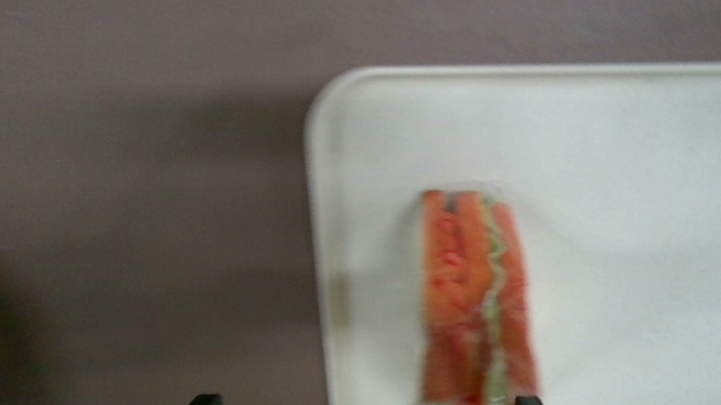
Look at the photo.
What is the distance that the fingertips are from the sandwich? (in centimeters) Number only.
5.7
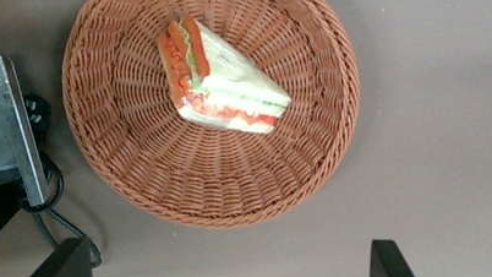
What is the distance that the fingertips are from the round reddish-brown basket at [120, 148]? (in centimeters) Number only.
38.3
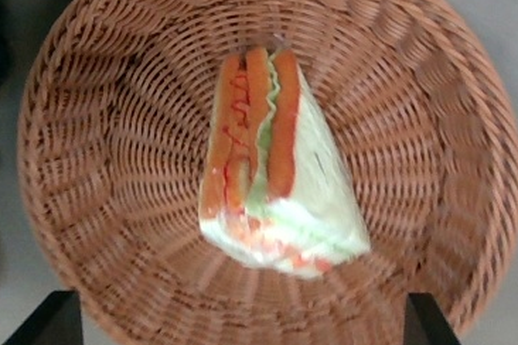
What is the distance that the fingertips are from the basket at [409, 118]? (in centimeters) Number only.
19.7
